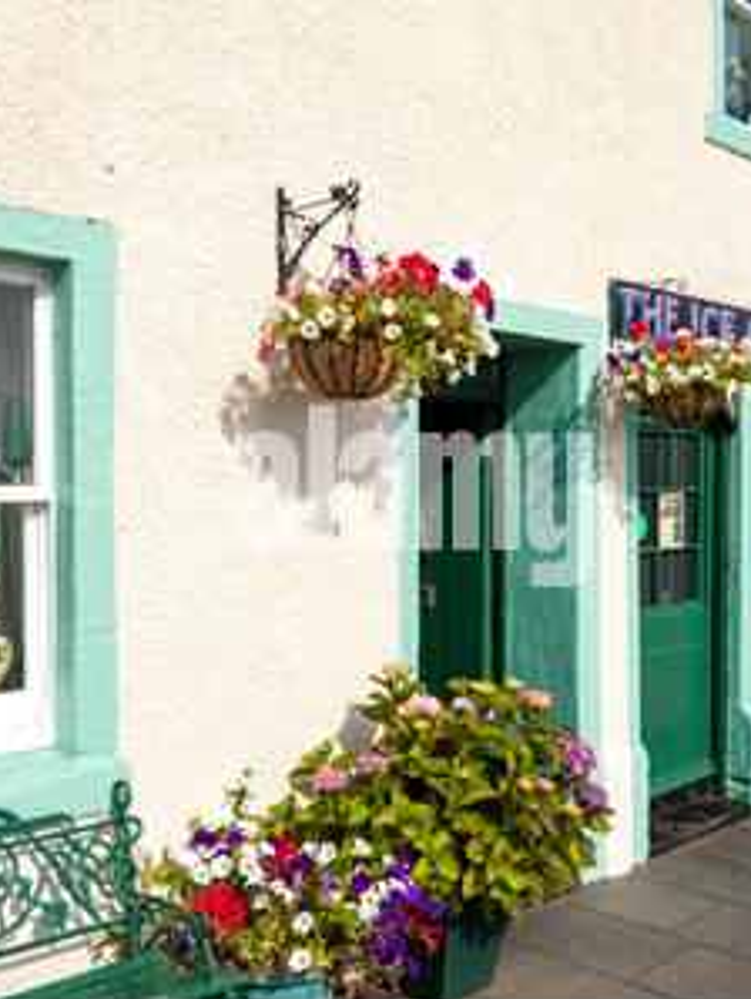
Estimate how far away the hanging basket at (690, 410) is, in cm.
535.0
